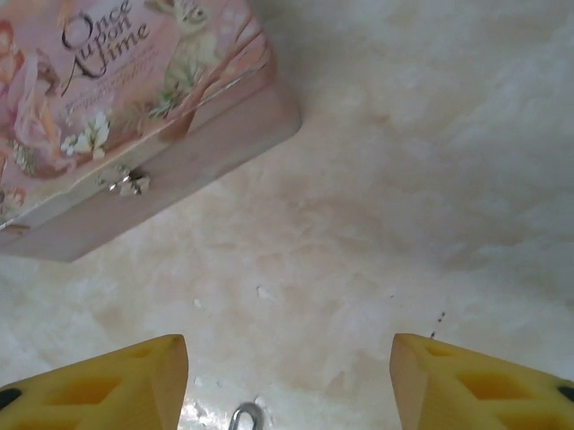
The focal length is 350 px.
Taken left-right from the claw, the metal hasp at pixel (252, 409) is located 24 millimeters to the left.
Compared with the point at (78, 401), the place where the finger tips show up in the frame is higher.
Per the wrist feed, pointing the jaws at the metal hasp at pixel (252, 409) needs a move down.
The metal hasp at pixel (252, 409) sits 237 millimeters from the camera.
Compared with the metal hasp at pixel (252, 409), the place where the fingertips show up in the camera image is higher.
